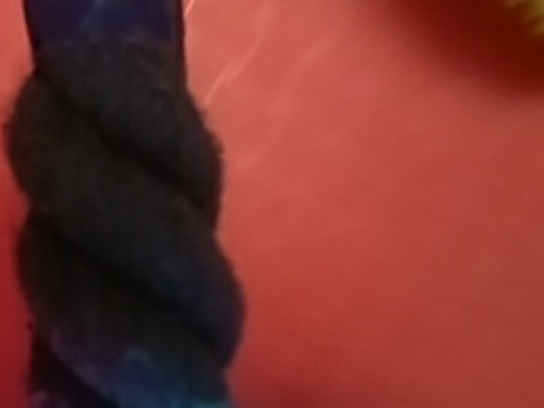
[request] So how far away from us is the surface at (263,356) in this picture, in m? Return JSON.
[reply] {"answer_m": 0.102}
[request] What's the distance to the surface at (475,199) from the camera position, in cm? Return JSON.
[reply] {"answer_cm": 10.7}
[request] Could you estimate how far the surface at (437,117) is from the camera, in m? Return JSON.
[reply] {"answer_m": 0.104}
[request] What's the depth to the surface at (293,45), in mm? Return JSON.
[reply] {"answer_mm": 98}
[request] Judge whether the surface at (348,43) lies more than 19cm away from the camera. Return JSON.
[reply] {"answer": false}
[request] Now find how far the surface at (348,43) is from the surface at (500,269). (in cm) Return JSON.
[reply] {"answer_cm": 4.0}
